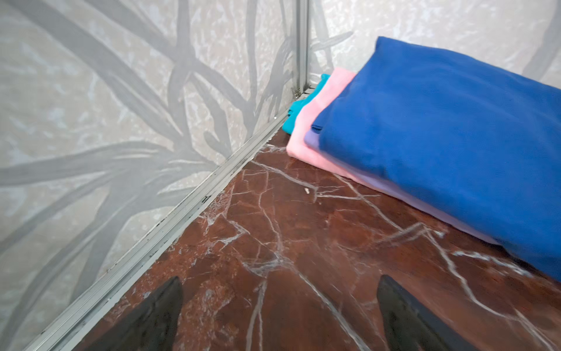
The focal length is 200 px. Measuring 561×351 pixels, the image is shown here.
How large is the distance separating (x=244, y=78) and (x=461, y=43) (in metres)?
0.375

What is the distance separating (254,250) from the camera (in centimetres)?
19.7

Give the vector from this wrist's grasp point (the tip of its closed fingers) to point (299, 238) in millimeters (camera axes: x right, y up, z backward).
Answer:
(21, -10, -108)

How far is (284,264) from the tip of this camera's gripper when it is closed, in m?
0.096

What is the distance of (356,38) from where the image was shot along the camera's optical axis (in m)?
0.404

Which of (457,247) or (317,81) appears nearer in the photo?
(457,247)

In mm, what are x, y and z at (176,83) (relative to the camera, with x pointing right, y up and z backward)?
(-133, 110, -254)

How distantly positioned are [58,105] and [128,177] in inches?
3.52

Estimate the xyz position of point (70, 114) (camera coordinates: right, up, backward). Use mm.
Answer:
(-192, 52, -181)

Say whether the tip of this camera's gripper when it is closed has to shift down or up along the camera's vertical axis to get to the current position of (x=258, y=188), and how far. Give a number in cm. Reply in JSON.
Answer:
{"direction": "up", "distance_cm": 3.5}

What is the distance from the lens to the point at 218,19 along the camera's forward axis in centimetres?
27.7

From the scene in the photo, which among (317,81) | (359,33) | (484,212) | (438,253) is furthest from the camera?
(317,81)

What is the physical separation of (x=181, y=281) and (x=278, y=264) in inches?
3.56

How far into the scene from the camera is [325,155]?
23.4cm

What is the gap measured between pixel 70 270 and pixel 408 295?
0.313 m

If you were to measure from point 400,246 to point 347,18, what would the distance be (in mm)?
410

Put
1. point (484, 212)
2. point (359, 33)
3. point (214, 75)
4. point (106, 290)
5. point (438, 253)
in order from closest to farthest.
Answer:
point (484, 212), point (438, 253), point (106, 290), point (214, 75), point (359, 33)

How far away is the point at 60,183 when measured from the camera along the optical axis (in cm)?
18.9

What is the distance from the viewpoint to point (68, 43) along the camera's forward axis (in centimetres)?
16.7

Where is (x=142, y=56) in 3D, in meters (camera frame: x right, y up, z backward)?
(-0.149, 0.120, -0.214)

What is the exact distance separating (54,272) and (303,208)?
0.267 m

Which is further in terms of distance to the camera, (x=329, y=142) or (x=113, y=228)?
(x=113, y=228)

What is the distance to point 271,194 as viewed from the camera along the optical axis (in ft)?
0.799

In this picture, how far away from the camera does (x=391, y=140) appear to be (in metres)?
0.193

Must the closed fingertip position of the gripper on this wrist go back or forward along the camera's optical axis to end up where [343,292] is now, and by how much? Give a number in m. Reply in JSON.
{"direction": "forward", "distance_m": 0.072}

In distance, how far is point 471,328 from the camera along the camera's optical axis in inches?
5.67

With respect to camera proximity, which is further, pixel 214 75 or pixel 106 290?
pixel 214 75
